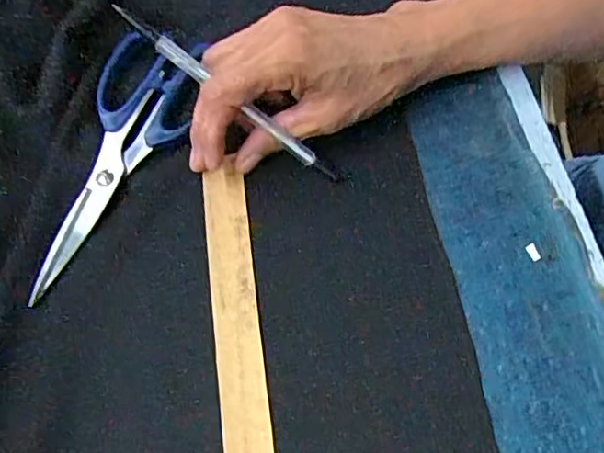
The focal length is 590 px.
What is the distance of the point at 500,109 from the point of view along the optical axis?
350 mm

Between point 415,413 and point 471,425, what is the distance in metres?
0.03

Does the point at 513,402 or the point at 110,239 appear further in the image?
the point at 110,239

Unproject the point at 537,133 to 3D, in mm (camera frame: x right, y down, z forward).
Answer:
(136, -53, 343)

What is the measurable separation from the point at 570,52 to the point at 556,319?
16.3cm

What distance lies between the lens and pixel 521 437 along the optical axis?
274 mm

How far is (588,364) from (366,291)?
4.64 inches

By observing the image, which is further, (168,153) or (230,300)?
(168,153)

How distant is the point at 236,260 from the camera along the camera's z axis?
0.33 metres

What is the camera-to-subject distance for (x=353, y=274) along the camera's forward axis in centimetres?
32.7

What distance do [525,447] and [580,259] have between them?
0.10 metres

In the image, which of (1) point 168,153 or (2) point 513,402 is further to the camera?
(1) point 168,153

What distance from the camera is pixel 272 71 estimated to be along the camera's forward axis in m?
0.30

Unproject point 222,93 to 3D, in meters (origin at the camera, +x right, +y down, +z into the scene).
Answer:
(-0.040, -0.067, 0.306)

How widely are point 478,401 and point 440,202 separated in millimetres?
113

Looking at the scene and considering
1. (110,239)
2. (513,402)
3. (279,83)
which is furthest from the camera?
(110,239)

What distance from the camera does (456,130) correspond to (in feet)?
1.15

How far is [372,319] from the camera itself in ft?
1.03

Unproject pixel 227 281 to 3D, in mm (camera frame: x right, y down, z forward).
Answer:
(-41, 31, 325)

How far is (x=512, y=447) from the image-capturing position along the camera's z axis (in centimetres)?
27.2

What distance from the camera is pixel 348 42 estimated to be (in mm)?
317

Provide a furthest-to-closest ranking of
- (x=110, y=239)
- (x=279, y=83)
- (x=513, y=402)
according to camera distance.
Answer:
1. (x=110, y=239)
2. (x=279, y=83)
3. (x=513, y=402)
